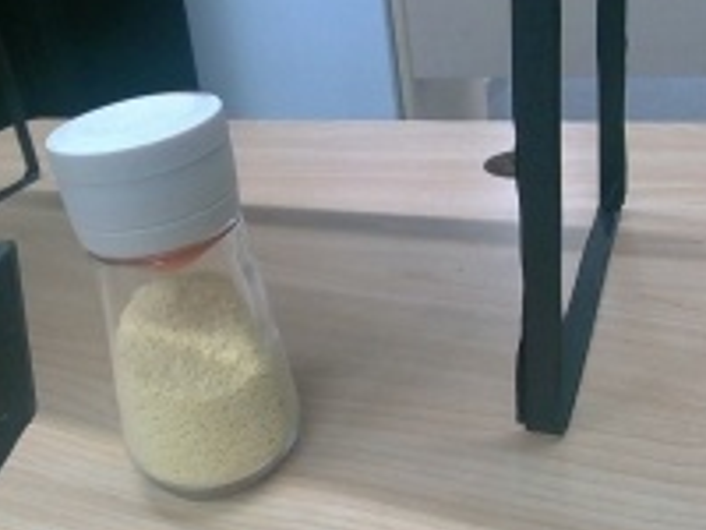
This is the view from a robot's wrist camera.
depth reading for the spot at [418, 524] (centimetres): 31.1
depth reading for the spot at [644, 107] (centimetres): 190.2
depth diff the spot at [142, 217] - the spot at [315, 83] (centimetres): -186.1
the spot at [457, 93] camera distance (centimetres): 221.2
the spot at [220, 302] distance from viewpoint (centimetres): 27.8
